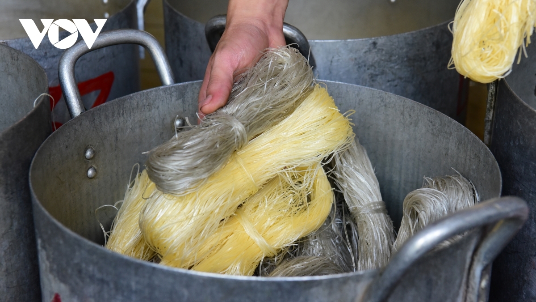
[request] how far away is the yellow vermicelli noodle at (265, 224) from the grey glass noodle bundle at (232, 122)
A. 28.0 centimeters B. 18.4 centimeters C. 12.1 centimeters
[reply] C
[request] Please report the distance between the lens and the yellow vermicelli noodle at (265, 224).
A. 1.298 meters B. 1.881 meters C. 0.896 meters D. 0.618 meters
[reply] C
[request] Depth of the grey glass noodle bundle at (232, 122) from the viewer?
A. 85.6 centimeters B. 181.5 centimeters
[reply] A
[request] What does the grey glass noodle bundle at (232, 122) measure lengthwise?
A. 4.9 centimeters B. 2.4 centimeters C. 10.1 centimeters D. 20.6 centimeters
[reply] D
